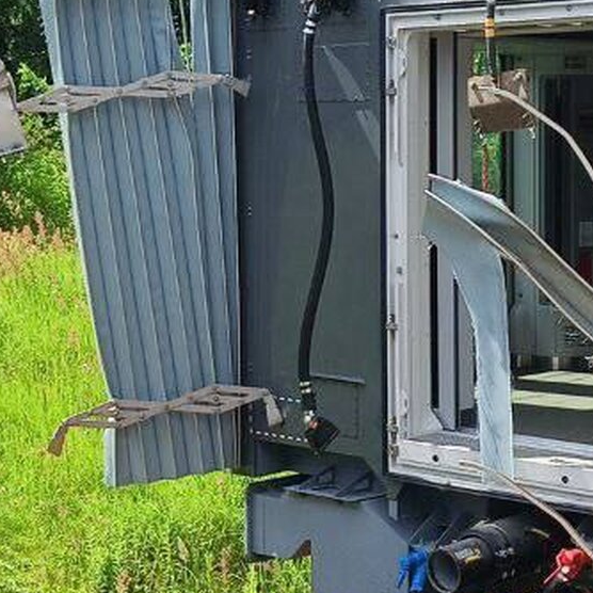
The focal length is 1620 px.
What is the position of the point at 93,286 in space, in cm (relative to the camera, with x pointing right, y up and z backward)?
(-81, 4, -642)

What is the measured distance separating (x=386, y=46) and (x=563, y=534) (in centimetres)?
197

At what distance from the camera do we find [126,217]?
6.45m

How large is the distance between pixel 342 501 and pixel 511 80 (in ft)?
8.10

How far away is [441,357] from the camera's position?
21.5ft

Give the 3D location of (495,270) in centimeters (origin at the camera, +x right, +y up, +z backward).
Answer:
(55, 7, -455)

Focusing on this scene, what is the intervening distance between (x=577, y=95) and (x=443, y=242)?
5304mm

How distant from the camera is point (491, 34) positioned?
578 cm

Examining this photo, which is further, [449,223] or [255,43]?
[255,43]

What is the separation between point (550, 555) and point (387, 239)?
1340mm

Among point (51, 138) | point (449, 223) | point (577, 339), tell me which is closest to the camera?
point (449, 223)

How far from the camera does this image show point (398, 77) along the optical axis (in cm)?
633

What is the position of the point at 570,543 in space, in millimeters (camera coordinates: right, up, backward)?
(998, -898, -6065)

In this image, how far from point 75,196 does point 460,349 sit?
5.54 feet

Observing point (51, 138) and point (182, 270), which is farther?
point (51, 138)

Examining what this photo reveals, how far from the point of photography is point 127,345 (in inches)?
256

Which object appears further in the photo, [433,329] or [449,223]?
[433,329]

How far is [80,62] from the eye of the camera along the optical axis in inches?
253

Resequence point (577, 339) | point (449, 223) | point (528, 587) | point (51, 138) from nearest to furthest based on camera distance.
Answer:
point (449, 223), point (528, 587), point (577, 339), point (51, 138)

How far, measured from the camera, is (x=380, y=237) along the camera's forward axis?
6.45 metres

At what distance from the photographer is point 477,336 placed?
4.86 metres

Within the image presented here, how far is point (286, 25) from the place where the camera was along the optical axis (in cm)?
670

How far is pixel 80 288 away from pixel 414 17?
8.61m
